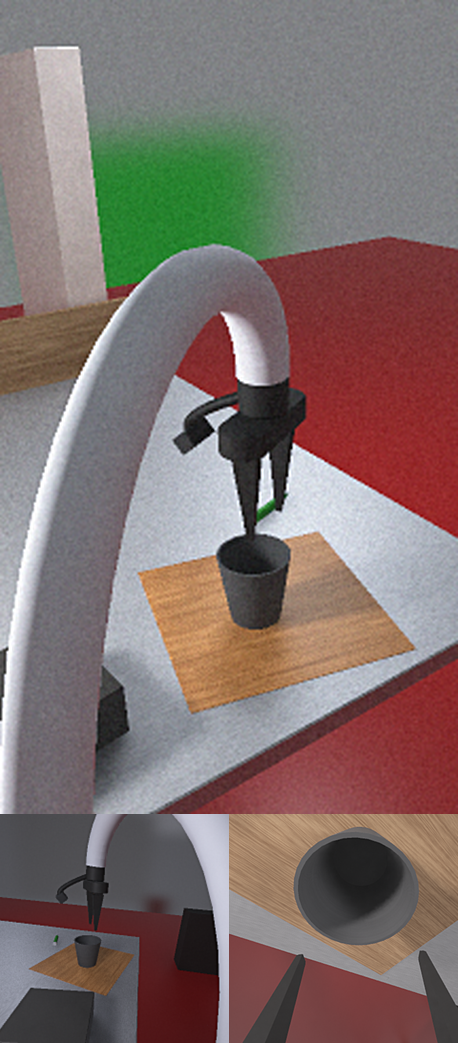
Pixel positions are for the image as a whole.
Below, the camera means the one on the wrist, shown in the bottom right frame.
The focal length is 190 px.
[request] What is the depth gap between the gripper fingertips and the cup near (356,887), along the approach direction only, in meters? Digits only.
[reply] 0.122
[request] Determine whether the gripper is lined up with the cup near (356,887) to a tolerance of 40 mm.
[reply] yes
